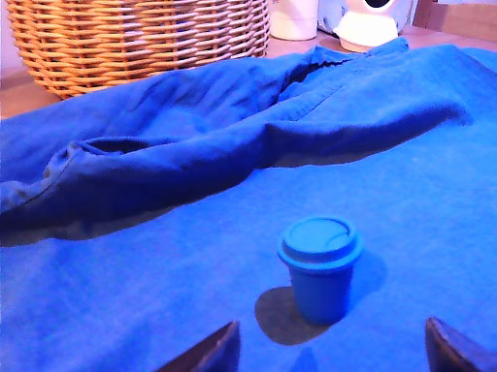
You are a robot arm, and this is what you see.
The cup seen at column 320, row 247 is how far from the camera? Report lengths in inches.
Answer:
6.9 inches
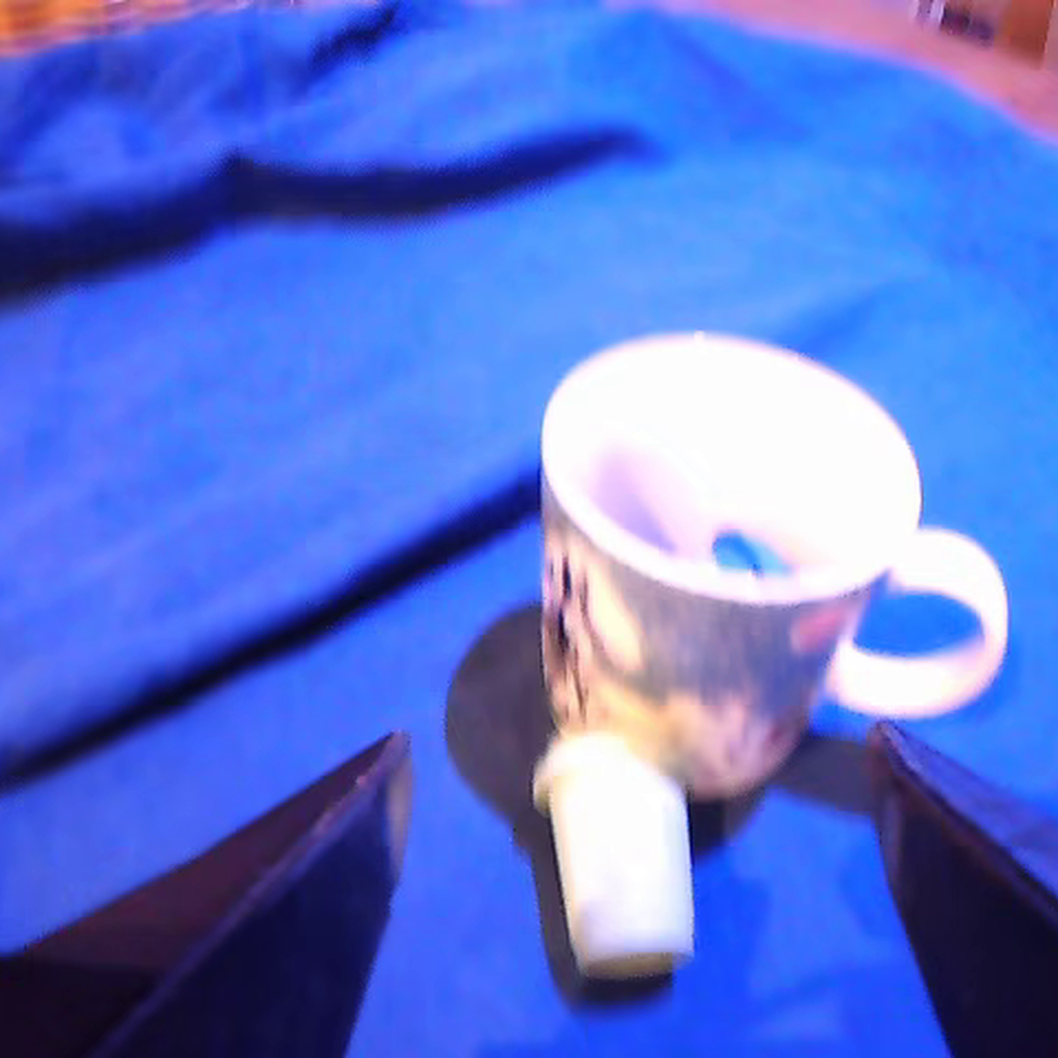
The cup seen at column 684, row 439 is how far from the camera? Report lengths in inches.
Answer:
9.9 inches
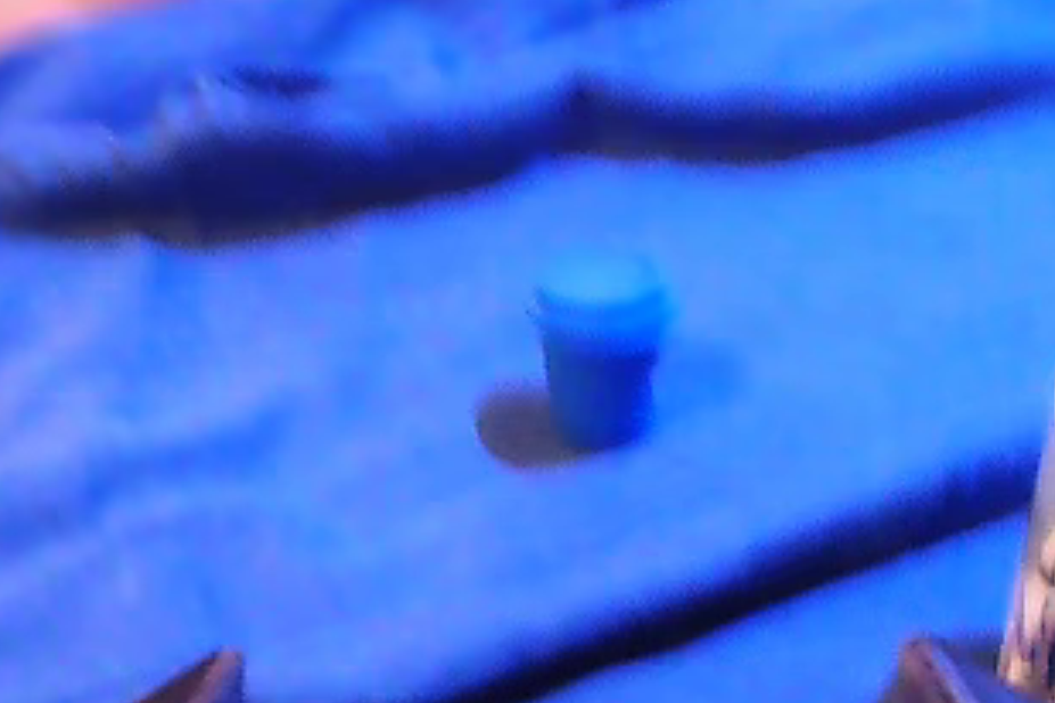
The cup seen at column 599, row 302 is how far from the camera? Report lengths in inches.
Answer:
13.9 inches
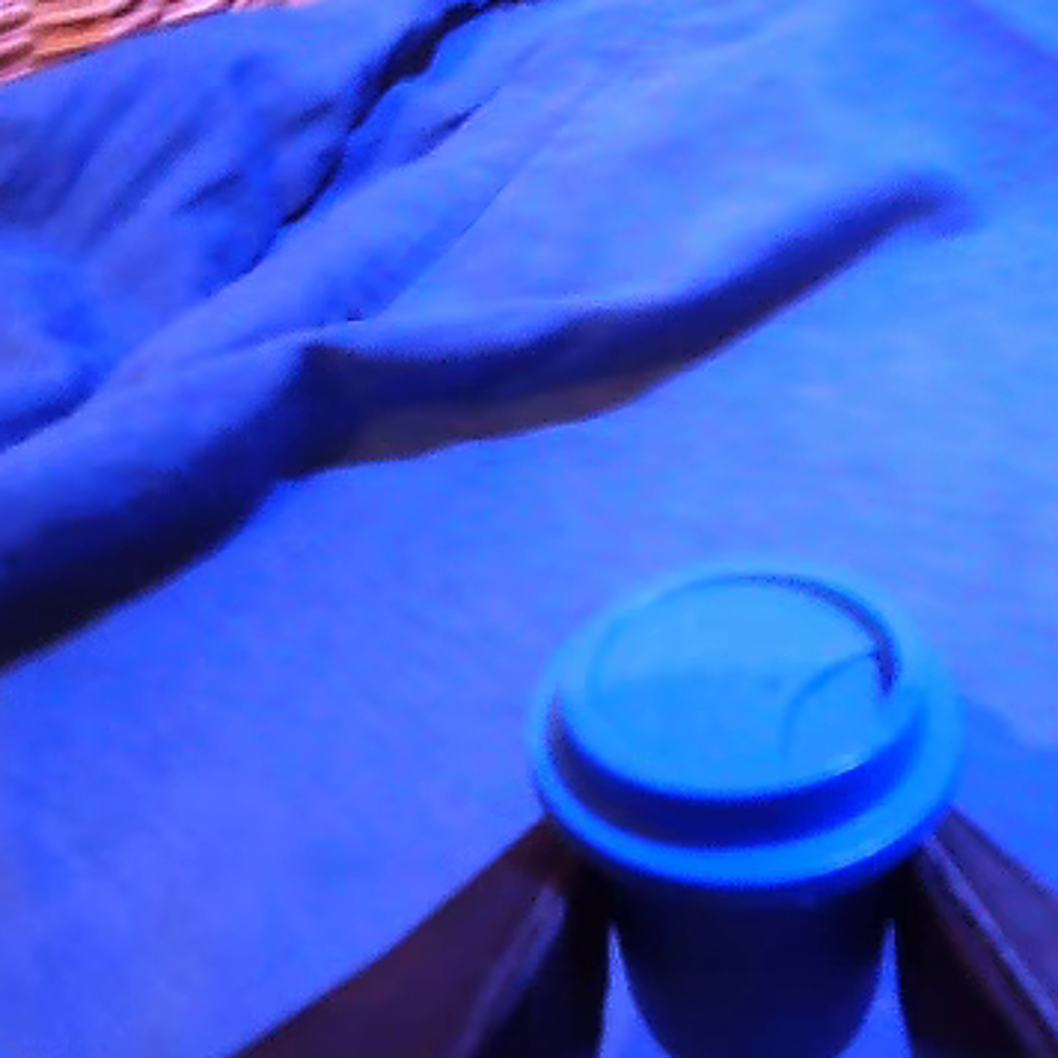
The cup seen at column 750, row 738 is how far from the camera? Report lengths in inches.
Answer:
4.1 inches
